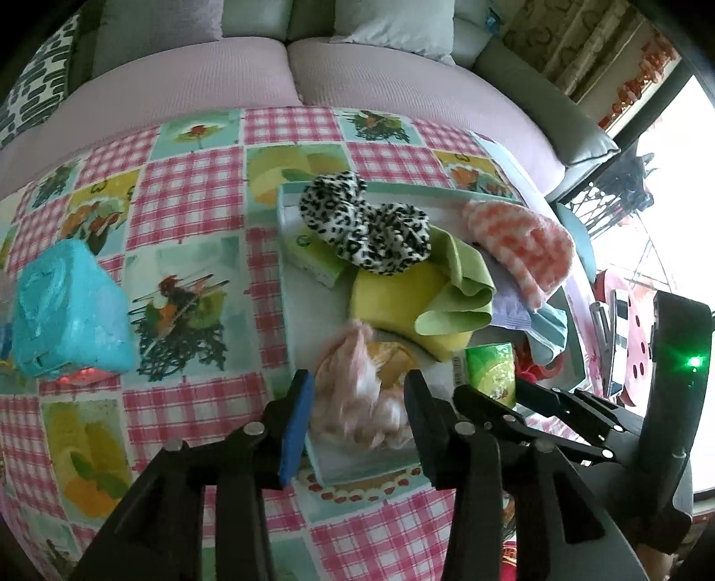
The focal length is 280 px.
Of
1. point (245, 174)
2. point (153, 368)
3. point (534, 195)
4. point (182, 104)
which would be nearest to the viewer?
point (153, 368)

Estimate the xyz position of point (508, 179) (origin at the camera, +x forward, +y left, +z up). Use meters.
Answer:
(0.355, -0.243, 0.203)

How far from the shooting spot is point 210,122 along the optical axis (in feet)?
0.837

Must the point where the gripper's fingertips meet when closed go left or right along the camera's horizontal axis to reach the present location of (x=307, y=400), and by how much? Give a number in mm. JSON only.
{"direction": "left", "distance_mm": 20}

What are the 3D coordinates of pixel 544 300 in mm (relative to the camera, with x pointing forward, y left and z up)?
(217, -179, 7)

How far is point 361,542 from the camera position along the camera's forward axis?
0.153 m

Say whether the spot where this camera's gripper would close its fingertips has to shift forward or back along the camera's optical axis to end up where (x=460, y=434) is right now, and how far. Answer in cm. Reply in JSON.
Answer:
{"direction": "back", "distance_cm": 5.6}

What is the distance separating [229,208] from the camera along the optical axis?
8.83 inches

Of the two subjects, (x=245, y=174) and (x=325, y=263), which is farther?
(x=245, y=174)

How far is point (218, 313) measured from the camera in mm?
192

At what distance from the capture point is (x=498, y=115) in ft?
1.622

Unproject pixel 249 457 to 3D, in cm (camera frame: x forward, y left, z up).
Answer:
(6.7, 3.1, -4.3)

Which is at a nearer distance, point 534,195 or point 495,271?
point 495,271

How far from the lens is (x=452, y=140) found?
0.358 meters

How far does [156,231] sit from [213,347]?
0.129m

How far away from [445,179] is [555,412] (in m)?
0.290

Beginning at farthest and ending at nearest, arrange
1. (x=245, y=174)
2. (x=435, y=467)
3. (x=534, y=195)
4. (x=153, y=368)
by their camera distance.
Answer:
(x=534, y=195)
(x=245, y=174)
(x=153, y=368)
(x=435, y=467)

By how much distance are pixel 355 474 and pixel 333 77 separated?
1.933ft

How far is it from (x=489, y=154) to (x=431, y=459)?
0.476 metres

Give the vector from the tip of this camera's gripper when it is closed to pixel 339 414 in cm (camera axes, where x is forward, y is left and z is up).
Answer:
(2.4, 1.0, -2.9)

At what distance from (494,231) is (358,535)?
0.293 meters

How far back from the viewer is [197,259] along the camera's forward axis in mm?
202

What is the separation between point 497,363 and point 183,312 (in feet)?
0.770

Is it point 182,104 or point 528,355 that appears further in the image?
point 182,104

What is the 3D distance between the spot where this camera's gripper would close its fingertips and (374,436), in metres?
0.055

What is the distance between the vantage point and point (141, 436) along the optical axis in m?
0.143

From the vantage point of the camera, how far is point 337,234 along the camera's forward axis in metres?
0.173
